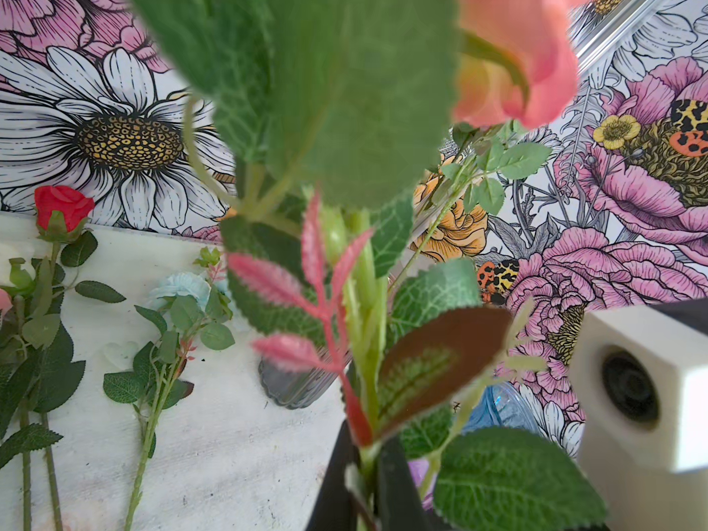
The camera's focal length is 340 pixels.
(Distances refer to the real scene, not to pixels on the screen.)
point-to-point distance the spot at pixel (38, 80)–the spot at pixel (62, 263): 18.7 cm
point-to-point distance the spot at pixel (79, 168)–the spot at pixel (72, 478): 31.4 cm
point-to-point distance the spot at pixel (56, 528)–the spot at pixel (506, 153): 53.6 cm
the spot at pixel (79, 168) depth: 41.9 cm
